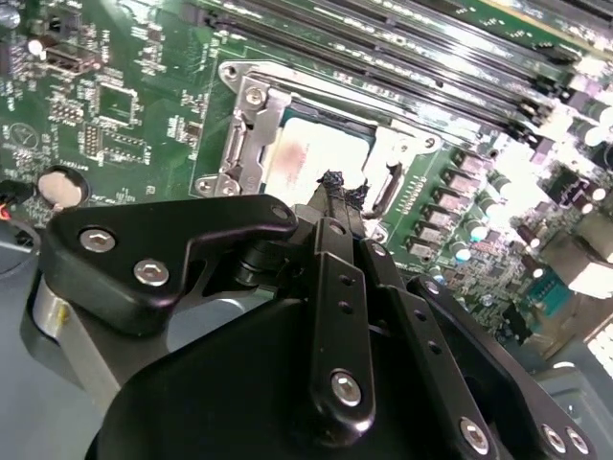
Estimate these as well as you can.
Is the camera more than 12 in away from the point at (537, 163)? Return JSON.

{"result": false}

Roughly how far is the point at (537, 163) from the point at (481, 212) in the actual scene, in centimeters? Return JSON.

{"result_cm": 3.4}

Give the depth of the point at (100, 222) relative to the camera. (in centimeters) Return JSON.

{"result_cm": 7.6}

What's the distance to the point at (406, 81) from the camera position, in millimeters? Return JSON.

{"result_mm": 159}

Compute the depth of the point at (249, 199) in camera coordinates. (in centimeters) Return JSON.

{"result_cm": 11.1}

